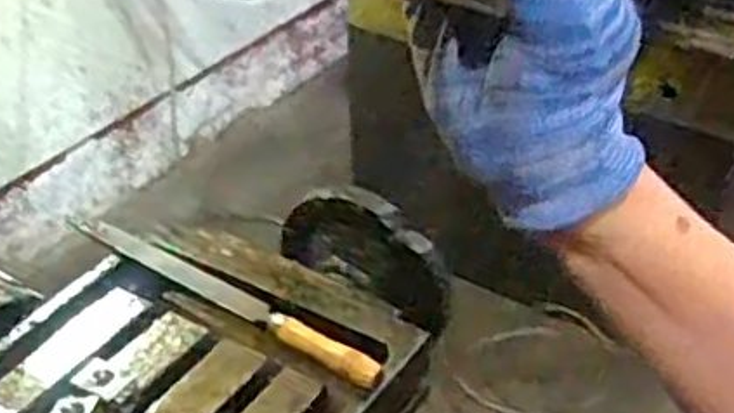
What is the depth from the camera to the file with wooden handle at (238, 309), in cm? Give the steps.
Opposite edges: (85, 226), (378, 385)
Real span parallel to the image plane: about 22.7 cm
Span in pixels = sqrt((378 - 85)^2 + (385 - 226)^2) = 333 px
Focal length: about 1000 px
Distance from the camera = focal length * real span / span in pixels = 1000 * 22.7 / 333 = 68.2 cm
